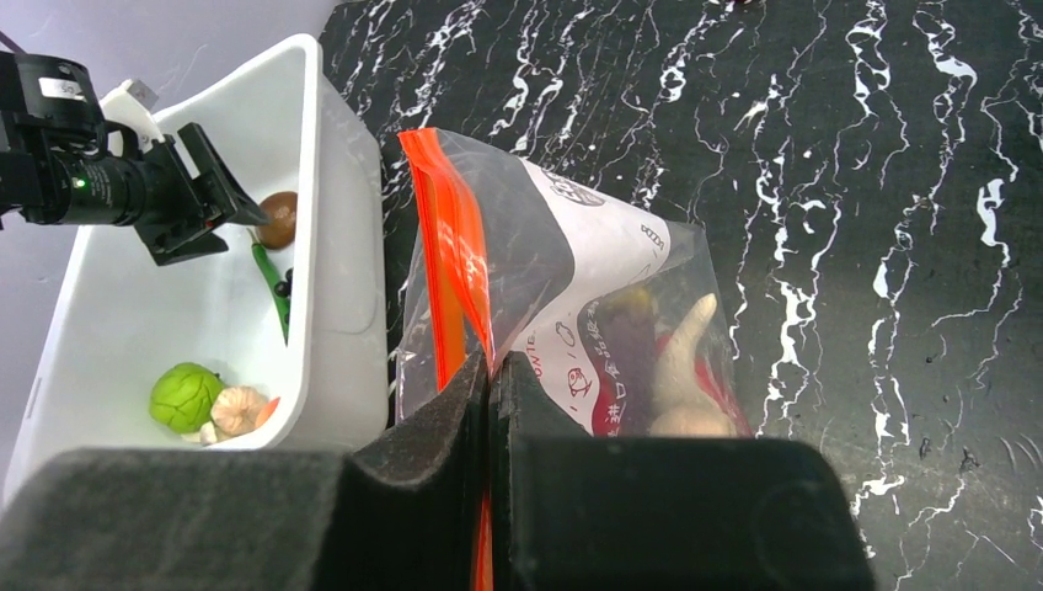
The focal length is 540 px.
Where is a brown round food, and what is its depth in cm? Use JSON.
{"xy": [277, 234], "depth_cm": 62.4}
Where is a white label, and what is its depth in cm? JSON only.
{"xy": [55, 89], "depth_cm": 38.4}
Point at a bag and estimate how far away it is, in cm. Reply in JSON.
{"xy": [541, 234], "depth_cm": 15.4}
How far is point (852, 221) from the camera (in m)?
0.39
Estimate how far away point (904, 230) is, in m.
0.38
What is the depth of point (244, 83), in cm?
55.7
